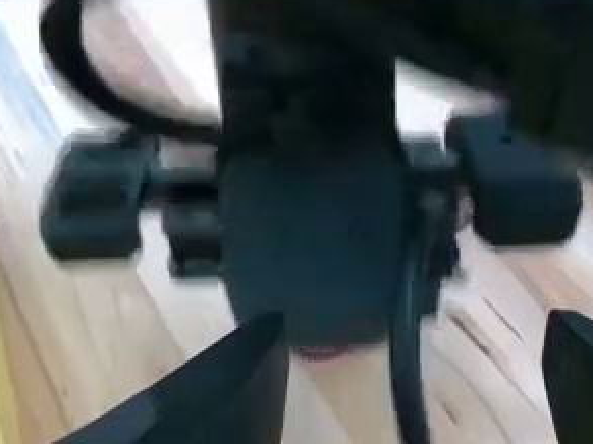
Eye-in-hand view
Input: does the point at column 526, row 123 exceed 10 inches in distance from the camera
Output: No.
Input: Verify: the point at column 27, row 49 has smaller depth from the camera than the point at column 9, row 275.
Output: No.
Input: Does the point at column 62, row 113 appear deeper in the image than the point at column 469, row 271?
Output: Yes.
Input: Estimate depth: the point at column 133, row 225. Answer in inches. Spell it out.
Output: Nine inches.
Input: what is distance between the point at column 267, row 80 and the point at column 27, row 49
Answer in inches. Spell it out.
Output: Thirteen inches.
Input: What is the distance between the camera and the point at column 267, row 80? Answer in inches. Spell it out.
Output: Seven inches.
